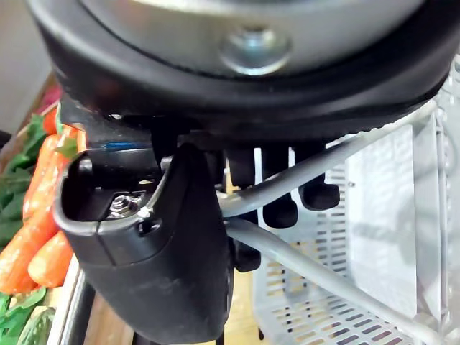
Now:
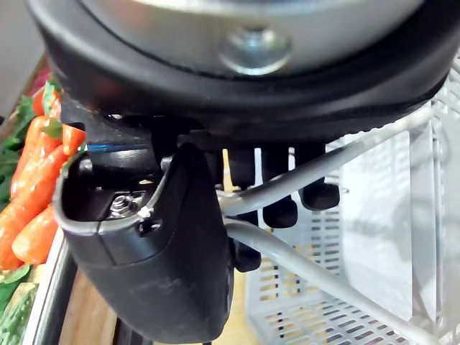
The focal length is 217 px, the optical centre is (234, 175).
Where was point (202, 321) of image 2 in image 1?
on the gripper
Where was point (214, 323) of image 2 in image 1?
on the gripper
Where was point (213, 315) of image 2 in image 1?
on the gripper
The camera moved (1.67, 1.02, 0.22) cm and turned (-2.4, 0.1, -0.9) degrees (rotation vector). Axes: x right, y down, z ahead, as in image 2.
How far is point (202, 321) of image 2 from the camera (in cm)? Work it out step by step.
Same point in image 1: it moves with the camera, so can't triangulate
Depth ≈ 6.8 cm
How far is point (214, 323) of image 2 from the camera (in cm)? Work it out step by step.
Same point in image 1: it moves with the camera, so can't triangulate
Depth ≈ 7.4 cm
